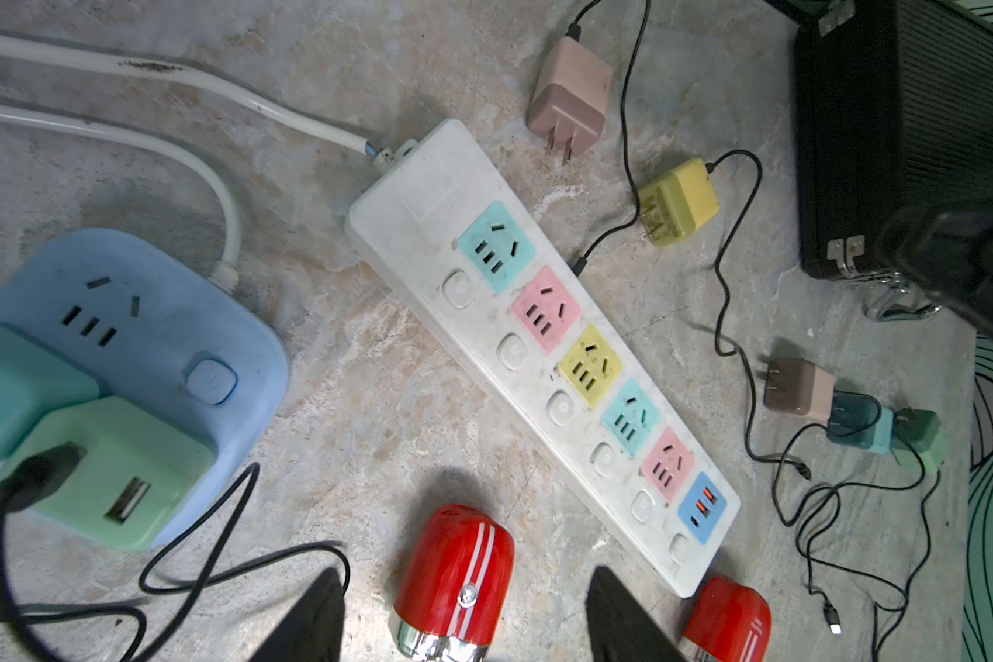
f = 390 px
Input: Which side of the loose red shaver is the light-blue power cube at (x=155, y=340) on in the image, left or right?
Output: left
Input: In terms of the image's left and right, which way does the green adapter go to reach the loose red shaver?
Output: right
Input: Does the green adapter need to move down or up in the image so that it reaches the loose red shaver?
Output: down
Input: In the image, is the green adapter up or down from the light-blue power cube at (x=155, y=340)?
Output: down
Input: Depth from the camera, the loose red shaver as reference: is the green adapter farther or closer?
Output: closer
